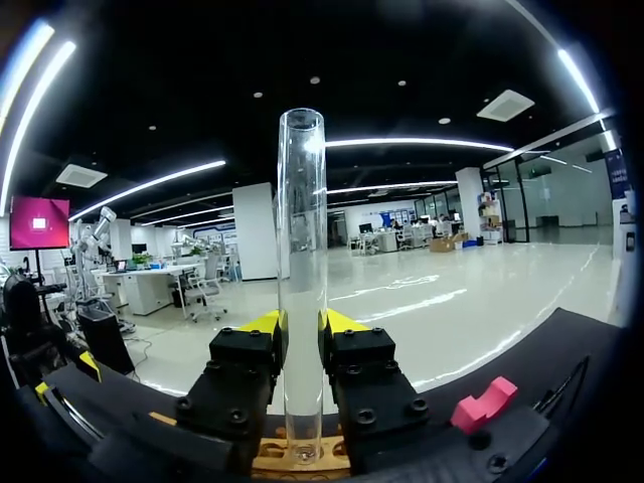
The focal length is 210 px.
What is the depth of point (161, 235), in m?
5.363
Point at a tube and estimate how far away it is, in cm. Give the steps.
Pixel: (300, 163)
Endpoints: (279, 286), (326, 286)
Apparent span = 326 - 279 = 47 px
Physical span: about 2.1 cm
Distance from the camera = focal length * physical span / apparent span = 210 * 2.1 / 47 = 9.4 cm
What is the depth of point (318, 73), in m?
1.939
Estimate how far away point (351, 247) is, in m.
5.875
